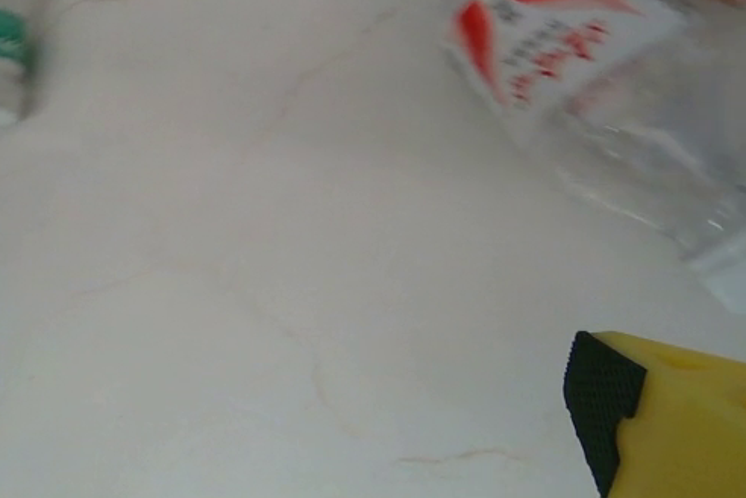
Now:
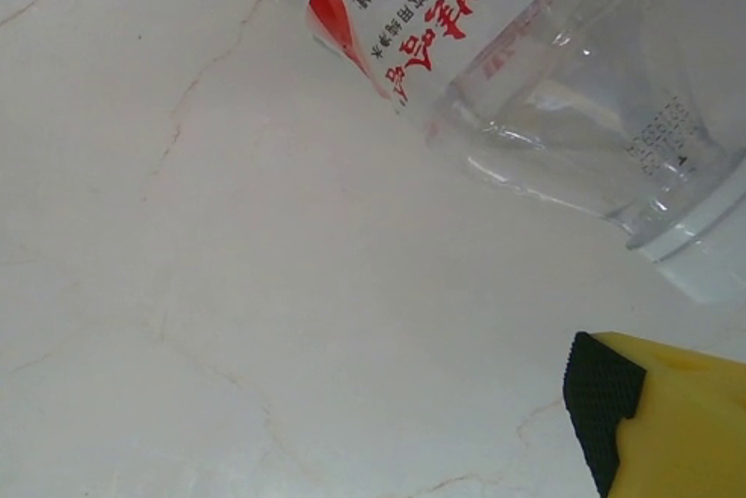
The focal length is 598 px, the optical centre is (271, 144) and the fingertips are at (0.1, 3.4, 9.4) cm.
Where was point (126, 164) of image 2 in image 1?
[227, 131]
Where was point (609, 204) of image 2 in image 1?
[670, 220]
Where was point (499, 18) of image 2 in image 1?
[620, 51]
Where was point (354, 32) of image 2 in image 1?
[491, 42]
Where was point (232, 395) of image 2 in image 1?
[287, 347]
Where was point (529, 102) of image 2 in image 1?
[623, 124]
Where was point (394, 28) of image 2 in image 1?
[529, 43]
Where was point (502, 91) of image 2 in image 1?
[605, 110]
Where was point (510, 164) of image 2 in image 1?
[595, 173]
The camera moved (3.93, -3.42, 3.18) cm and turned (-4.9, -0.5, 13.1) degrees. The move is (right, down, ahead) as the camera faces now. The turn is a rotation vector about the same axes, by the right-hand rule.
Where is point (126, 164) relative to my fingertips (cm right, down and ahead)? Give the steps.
Same point in image 1: (227, 131)
Lens distortion: small
Without the rotation = (227, 131) rotated by (4.9, 0.5, -13.1) degrees = (224, 90)
Shift in x = 224 - 126 = 98 px
Pixels from centre = 224 - 271 = -47 px
Depth = (focal length · move right - pixels from centre · move ahead) / shift = (598 · 3.93 - (-47) · 3.18) / 98 = (2350.14 - (-149.46)) / 98 = 2499.6 / 98 = 25.5 cm
Right of the camera = (x - centre x) · depth / focal length = (126 - 271) · 25.5 / 598 = -6.2 cm
Down from the camera = (y - centre y) · depth / focal length = (164 - 144) · 25.5 / 598 = 0.9 cm
From the fingertips = (right, down, depth) - fingertips = (-6.2, 0.9, 25.5) - (0.1, 3.4, 9.4) = (-6.3, -2.5, 16.1) cm
Would the fingertips close on that exact spot? no
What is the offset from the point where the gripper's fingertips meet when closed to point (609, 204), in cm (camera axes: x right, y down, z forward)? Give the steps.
Same point in image 1: (670, 220)
Lens distortion: small
Without the rotation = (670, 220) rotated by (4.9, 0.5, -13.1) degrees = (678, 76)
Shift in y = 76 - 204 = -128 px
Pixels from centre = 76 - 144 = -68 px
Depth = (focal length · move down - pixels from centre · move ahead) / shift = (598 · (-3.42) - (-68) · 3.18) / (-128) = (-2045.16 - (-216.24)) / (-128) = -1828.92 / (-128) = 14.3 cm
Right of the camera = (x - centre x) · depth / focal length = (609 - 271) · 14.3 / 598 = 8.1 cm
Down from the camera = (y - centre y) · depth / focal length = (204 - 144) · 14.3 / 598 = 1.4 cm
From the fingertips = (right, down, depth) - fingertips = (8.1, 1.4, 14.3) - (0.1, 3.4, 9.4) = (8.0, -2.0, 4.9) cm
Would the fingertips close on that exact spot? no
